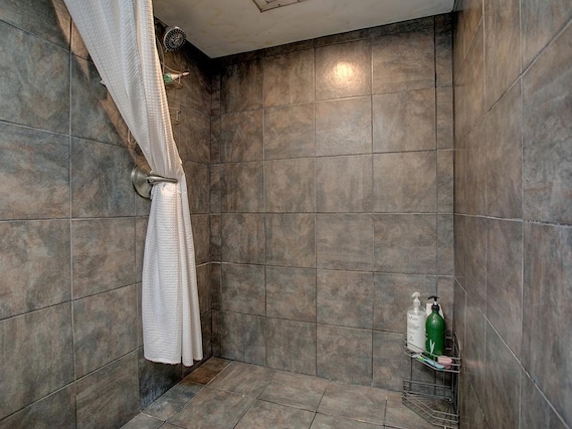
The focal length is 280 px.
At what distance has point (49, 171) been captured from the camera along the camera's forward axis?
1.05 metres

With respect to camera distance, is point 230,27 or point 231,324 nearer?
point 230,27

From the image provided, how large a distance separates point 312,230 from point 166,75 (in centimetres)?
112

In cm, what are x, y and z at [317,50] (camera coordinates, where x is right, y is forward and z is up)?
(19, 165, 96)

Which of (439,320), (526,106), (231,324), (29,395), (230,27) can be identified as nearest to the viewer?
(526,106)

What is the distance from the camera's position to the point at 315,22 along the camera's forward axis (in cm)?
151

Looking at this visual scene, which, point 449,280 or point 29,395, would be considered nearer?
point 29,395

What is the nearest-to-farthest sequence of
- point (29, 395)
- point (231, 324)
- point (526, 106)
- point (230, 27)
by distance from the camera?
point (526, 106), point (29, 395), point (230, 27), point (231, 324)

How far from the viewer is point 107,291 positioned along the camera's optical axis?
49.1 inches

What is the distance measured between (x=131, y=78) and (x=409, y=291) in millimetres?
1602

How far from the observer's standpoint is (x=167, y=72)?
1495 millimetres

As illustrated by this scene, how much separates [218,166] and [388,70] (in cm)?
117

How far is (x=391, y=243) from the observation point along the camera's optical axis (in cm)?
153

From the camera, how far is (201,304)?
71.3 inches

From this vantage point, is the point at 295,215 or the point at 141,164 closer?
the point at 141,164

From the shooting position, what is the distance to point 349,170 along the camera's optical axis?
1596 millimetres

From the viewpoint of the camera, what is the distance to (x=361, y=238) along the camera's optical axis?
5.18 feet

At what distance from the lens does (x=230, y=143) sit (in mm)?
1868

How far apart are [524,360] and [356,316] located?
3.44 feet

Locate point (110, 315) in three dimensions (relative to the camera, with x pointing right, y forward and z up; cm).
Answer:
(-77, 126, -45)

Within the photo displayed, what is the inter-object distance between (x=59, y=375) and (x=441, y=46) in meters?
2.25

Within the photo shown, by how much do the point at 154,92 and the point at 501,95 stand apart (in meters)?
1.16

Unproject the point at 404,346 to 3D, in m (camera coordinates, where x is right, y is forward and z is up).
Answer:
(0.64, 1.50, -0.71)
